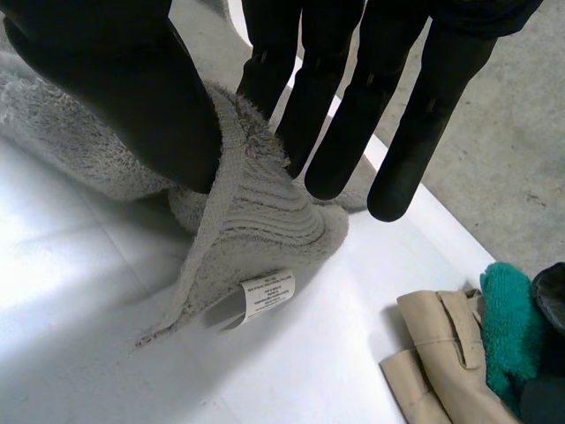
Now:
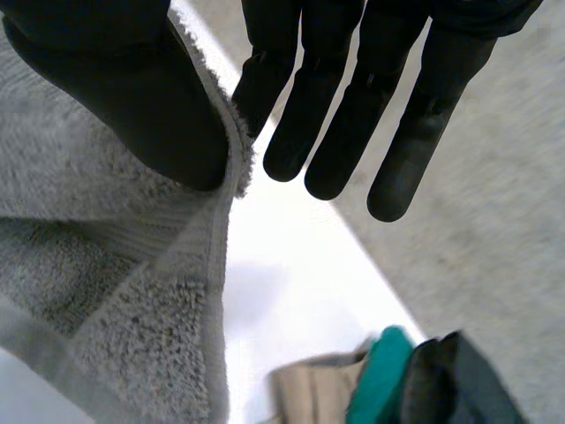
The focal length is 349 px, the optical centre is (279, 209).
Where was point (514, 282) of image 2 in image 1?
out of view
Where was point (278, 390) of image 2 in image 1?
[398, 322]
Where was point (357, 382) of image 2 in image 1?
[481, 314]
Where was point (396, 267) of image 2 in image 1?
[477, 213]
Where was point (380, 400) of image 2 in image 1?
[518, 324]
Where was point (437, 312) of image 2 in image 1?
[532, 255]
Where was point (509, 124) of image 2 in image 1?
out of view
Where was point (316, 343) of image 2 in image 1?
[419, 283]
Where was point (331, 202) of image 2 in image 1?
hidden
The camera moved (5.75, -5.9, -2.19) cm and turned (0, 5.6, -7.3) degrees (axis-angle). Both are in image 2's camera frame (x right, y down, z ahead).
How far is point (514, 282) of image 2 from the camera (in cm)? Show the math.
Match in image 1: out of view, so can't triangulate
Depth by eye ≈ 54.5 cm
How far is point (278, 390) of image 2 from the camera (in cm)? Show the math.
Match in image 1: (398, 322)
Lens distortion: small
Without the rotation = (398, 322) rotated by (0, -5.6, 7.3) degrees = (346, 331)
Parallax in x = 346 − 278 = 68 px
Pixels from centre = 346 − 279 = 67 px
Depth = (focal length × move right − pixels from centre × move ahead) / parallax = (349 × 5.75 − 67 × (-2.19)) / 68 = (2006.75 − (-146.73)) / 68 = 2153.48 / 68 = 31.7 cm
